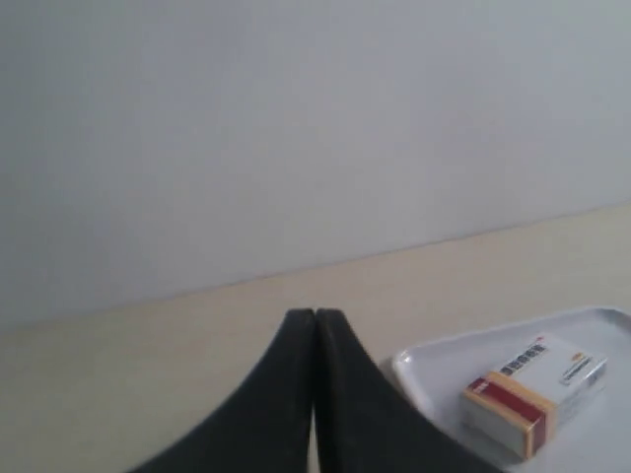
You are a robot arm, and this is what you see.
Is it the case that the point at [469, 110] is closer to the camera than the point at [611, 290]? no
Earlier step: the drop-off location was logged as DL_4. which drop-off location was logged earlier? DL_4
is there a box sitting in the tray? yes, there is
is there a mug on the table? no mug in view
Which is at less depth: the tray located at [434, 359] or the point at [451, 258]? tray located at [434, 359]
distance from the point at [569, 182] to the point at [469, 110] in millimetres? 220
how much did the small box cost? can't tell from the photo
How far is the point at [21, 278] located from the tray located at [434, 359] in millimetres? 530
